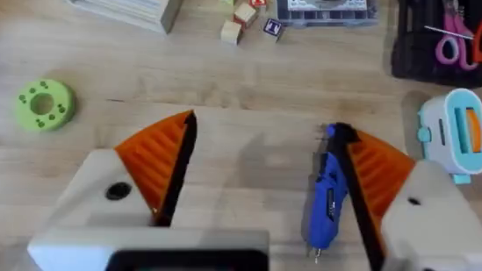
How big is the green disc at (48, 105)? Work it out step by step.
Real size ~ 9.0 cm
Endpoints: (16, 105), (74, 105)
Size in the image = 74 - 16 = 58 px
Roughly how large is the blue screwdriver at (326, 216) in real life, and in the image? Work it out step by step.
Real size ~ 14.6 cm
Endpoints: (322, 249), (335, 157)
Size in the image = sqrt((335 - 322)**2 + (249 - 157)**2) = 93 px
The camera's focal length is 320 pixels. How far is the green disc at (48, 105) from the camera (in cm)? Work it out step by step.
Depth = focal length * real size / size in the image = 320 * 9.0 / 58 = 49.7 cm
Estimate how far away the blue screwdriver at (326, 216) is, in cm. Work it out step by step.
Depth = focal length * real size / size in the image = 320 * 14.6 / 93 = 50.2 cm
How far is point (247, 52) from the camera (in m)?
0.595
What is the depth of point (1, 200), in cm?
51.3
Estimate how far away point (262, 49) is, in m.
0.598
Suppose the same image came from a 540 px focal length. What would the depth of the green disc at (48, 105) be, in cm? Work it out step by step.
Depth = focal length * real size / size in the image = 540 * 9.0 / 58 = 83.8 cm
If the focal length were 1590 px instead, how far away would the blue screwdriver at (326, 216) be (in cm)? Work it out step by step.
Depth = focal length * real size / size in the image = 1590 * 14.6 / 93 = 249.6 cm
